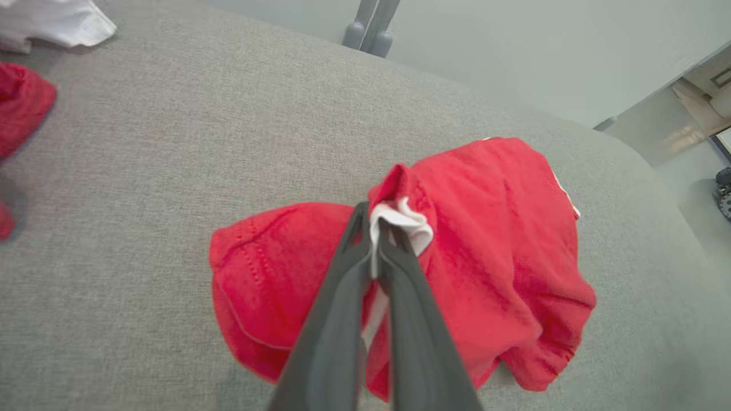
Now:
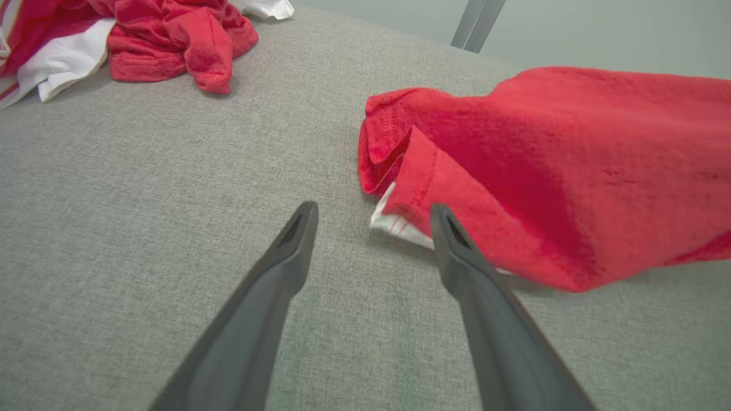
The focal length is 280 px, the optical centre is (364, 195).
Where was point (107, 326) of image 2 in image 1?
out of view
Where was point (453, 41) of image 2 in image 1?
[359, 11]
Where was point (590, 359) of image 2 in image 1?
out of view
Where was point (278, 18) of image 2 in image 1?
[91, 44]
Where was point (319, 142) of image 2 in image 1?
[163, 295]
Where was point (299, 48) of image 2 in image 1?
[126, 104]
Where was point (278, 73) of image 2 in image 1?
[91, 168]
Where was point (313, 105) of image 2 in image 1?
[150, 225]
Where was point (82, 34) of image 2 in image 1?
out of view
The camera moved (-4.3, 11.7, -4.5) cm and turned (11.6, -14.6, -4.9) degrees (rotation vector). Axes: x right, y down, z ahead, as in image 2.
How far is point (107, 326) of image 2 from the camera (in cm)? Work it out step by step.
Match in image 1: out of view, so can't triangulate
Depth by eye ≈ 12.5 cm
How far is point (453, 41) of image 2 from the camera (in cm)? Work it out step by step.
Match in image 1: (359, 11)
Lens distortion: small
Without the rotation = (359, 11) rotated by (-11.6, 14.6, 4.9) degrees = (441, 82)
Shift in y = 82 - 41 = 41 px
Pixels from centre = 82 - 195 = -113 px
Depth = (focal length · move down - pixels from centre · move ahead) / shift = (280 · 11.7 - (-113) · (-4.5)) / 41 = (3276 - 508.5) / 41 = 2767.5 / 41 = 67.5 cm
